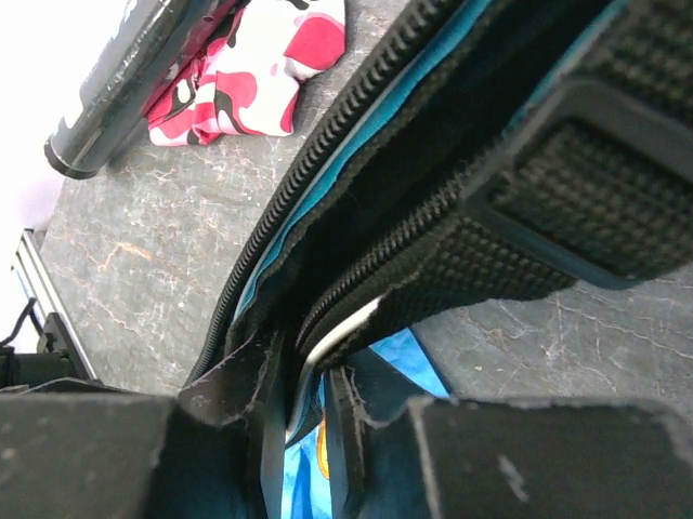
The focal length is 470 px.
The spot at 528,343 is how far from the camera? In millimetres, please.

254 mm

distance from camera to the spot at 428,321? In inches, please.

11.4 in

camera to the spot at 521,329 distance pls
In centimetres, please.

25.8 cm

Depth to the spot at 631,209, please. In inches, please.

2.5 in

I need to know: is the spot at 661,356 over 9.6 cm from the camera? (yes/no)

Yes

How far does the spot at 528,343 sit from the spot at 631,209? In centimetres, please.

20.6 cm

